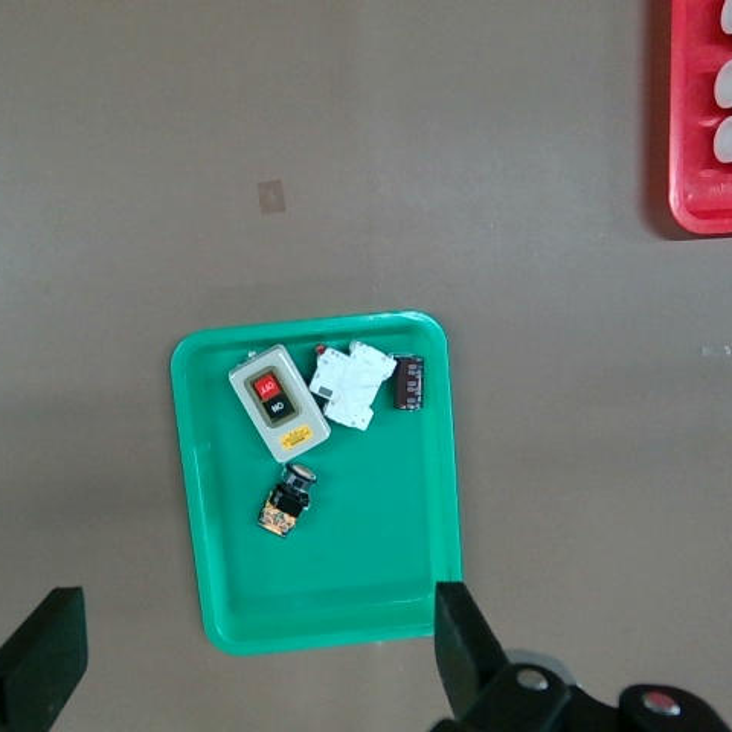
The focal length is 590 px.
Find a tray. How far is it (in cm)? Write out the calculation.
Pixel: (351, 578)
Edges: (305, 321), (338, 644)
Size in the image = √((338 - 305)² + (644 - 321)²) = 325 px
Physical size ≈ 33.1 cm
Distance = focal length × physical size / size in the image = 590 × 33.1 / 325 = 60.1 cm
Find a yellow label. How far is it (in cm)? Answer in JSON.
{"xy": [301, 433], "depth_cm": 54.6}
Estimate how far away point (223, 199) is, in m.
0.563
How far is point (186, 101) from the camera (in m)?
0.550
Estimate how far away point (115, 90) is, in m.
0.547
